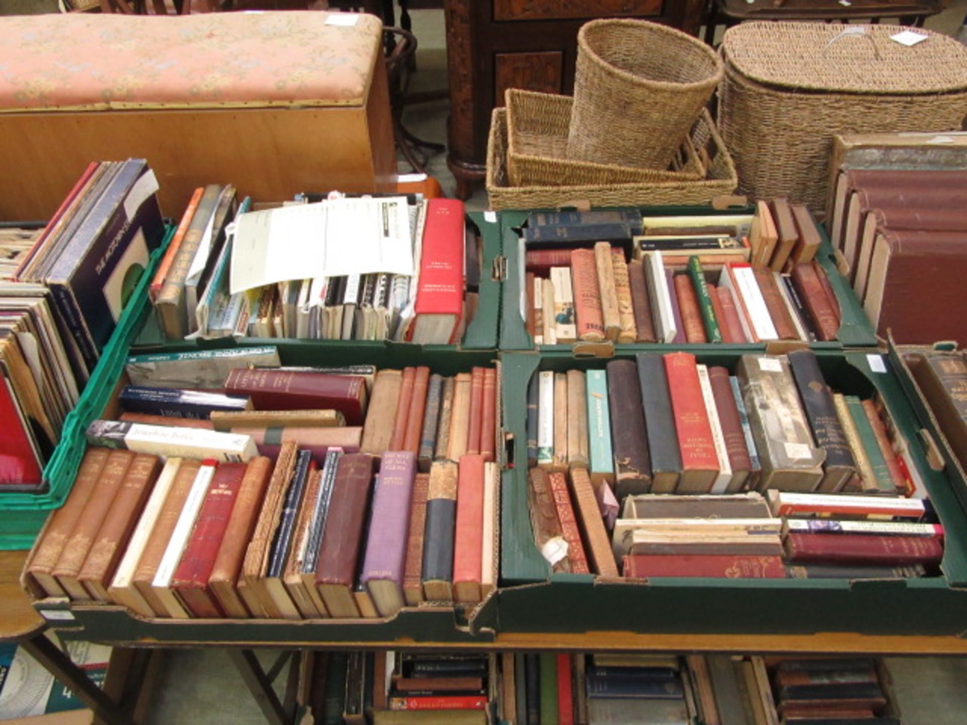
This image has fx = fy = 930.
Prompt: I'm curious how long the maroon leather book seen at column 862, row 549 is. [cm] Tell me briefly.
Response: I'd put the maroon leather book seen at column 862, row 549 at 19.1cm.

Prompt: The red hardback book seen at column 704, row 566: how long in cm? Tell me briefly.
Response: It's about 19.6cm long.

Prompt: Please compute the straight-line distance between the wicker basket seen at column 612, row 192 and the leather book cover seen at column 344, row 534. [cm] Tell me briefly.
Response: roughly 75.5cm

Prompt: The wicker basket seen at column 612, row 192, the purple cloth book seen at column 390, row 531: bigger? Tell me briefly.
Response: my pick is the wicker basket

